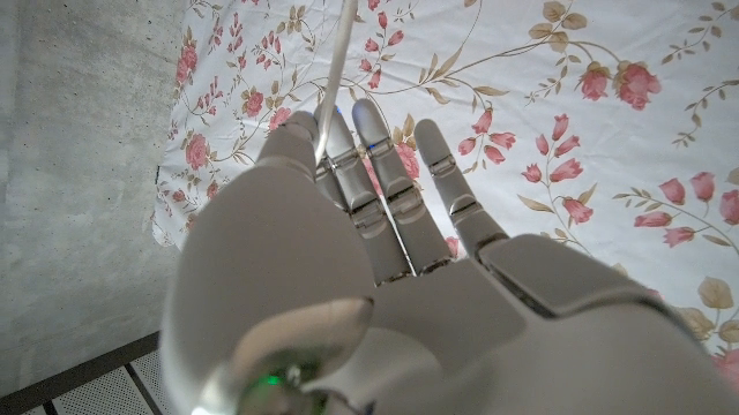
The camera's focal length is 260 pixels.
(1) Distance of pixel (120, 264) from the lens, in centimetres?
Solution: 87.3 centimetres
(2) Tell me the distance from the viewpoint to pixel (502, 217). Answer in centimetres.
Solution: 29.7 centimetres
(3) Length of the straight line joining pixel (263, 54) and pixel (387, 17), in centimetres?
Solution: 25.4 centimetres
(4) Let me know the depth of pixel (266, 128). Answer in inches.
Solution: 19.1 inches
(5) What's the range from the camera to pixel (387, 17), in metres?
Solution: 0.363 metres
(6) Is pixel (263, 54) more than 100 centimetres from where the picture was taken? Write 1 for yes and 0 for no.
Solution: 0
